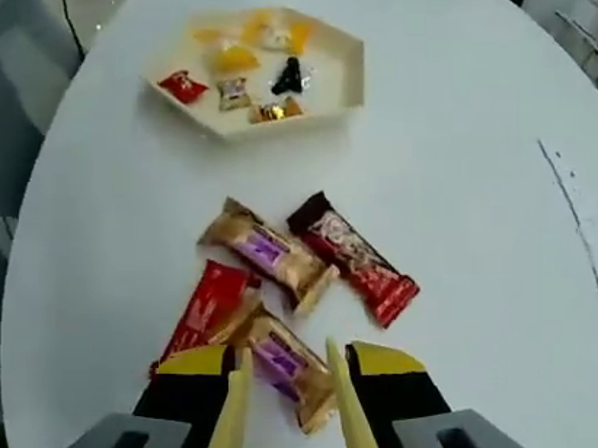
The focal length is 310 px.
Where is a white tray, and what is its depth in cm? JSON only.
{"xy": [332, 58], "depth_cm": 30.0}
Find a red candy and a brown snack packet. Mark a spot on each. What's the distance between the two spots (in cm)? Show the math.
Red candy: at (387, 291), depth: about 18.4 cm
Brown snack packet: at (280, 256), depth: about 18.0 cm
Difference across the image: about 7.2 cm
Depth difference = 18.4 - 18.0 = 0.4 cm
Straight-line distance = sqrt(difference across the image^2 + depth difference^2) = sqrt(7.2^2 + 0.4^2) = 7.2 cm
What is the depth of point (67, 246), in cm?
18.4
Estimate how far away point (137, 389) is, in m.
0.147
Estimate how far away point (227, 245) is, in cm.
18.3
